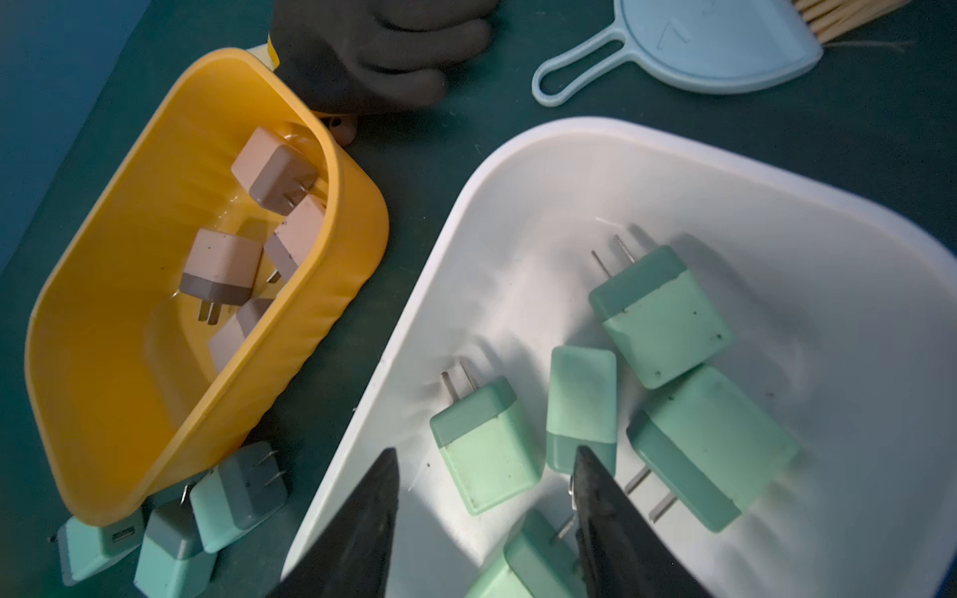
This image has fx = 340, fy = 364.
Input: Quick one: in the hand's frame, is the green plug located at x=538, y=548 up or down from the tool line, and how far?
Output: down: 0.070 meters
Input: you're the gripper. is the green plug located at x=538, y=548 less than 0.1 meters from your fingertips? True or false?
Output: true
